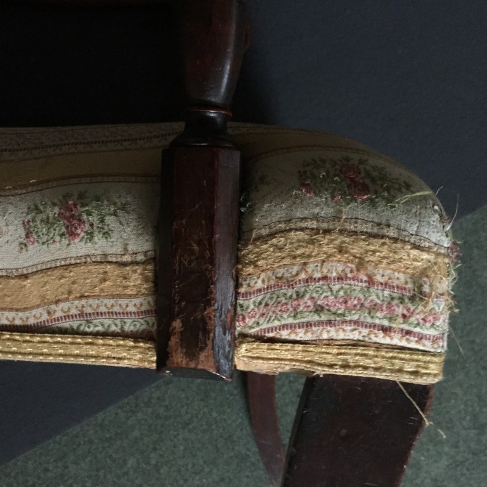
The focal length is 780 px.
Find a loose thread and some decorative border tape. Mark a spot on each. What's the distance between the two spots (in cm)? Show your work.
Loose thread: at (420, 411), depth: about 41.3 cm
Decorative border tape: at (340, 361), depth: about 40.8 cm
Offset in the image plane: about 5.1 cm
Depth offset = 41.3 - 40.8 = 0.5 cm
Distance = sqrt(offset in the image plane^2 + depth offset^2) = sqrt(5.1^2 + 0.5^2) = 5.1 cm
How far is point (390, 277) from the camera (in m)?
0.398
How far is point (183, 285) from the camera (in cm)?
38.7
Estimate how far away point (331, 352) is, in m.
0.408
